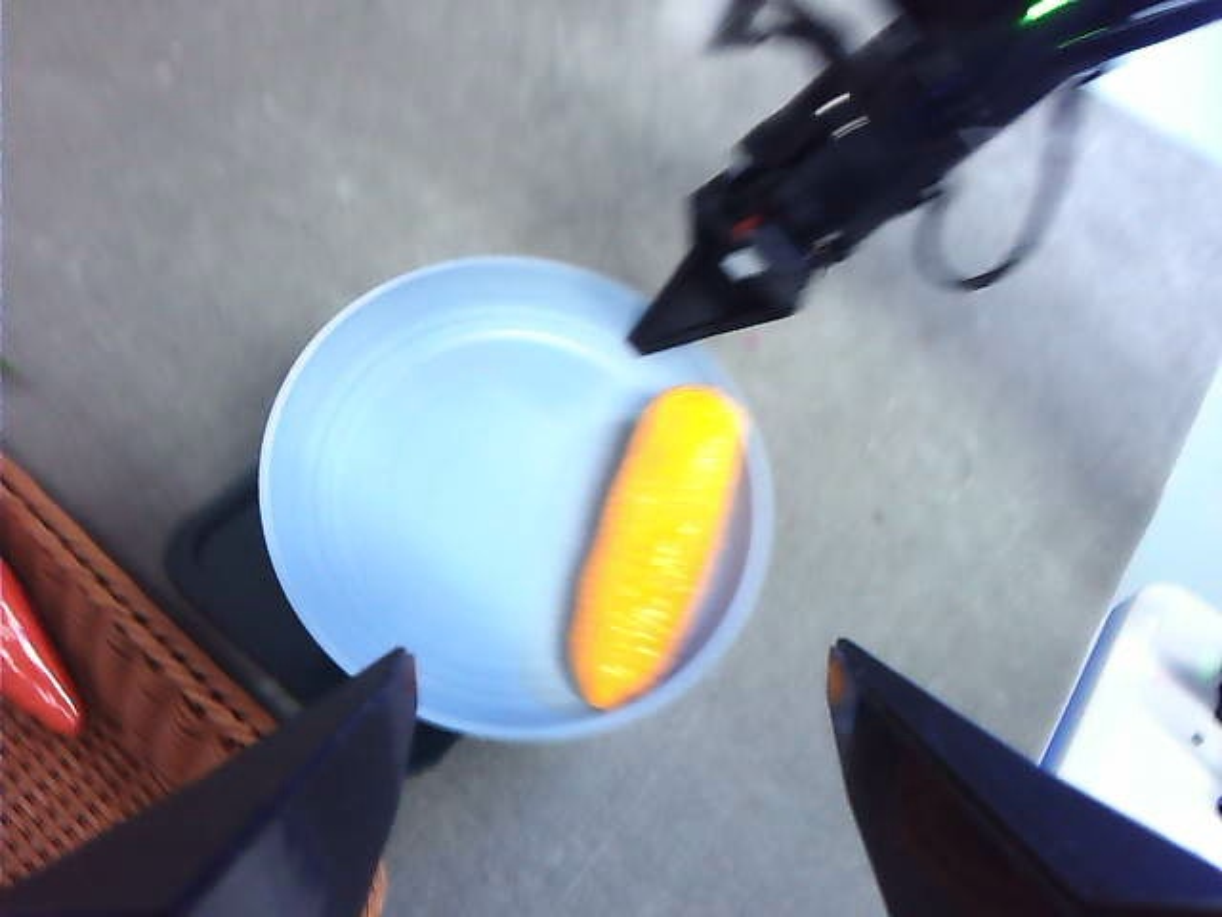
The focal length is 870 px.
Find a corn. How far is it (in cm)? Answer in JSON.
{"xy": [659, 543], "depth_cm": 37.1}
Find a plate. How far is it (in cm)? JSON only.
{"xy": [440, 480], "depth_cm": 39.5}
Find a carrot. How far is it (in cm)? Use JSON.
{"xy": [29, 652], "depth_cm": 34.4}
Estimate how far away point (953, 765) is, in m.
0.09
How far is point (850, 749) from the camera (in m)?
0.11
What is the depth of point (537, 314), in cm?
41.6
